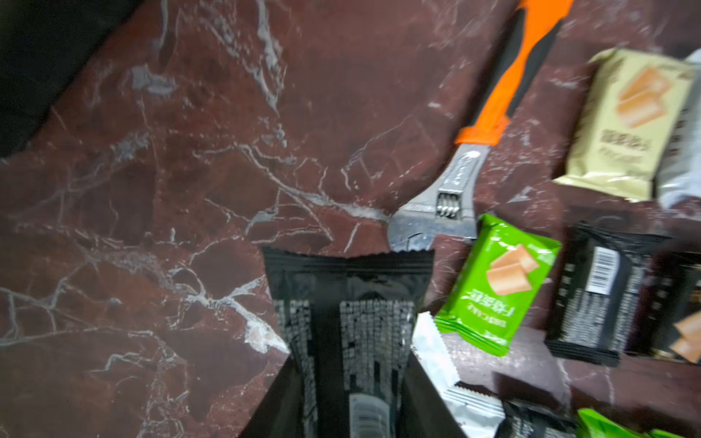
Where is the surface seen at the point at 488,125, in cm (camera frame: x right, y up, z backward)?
(8.4, 5.3, -14.9)

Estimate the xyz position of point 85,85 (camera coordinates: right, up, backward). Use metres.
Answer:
(-0.183, 0.086, -0.169)

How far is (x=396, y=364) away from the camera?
8.4 cm

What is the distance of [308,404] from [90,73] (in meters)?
0.240

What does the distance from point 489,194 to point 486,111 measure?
50 mm

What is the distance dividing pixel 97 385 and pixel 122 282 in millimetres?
80

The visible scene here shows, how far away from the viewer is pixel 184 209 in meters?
0.174

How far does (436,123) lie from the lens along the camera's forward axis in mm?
164

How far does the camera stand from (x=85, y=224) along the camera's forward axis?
177mm

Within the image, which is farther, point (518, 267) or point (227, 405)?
point (227, 405)

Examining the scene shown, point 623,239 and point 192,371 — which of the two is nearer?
point 623,239

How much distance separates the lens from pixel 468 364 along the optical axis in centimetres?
17.6

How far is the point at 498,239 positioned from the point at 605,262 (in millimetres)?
67

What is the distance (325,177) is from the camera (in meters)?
0.169

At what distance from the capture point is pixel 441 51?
160mm

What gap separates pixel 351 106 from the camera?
0.540 ft

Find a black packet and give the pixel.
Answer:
(347, 300)
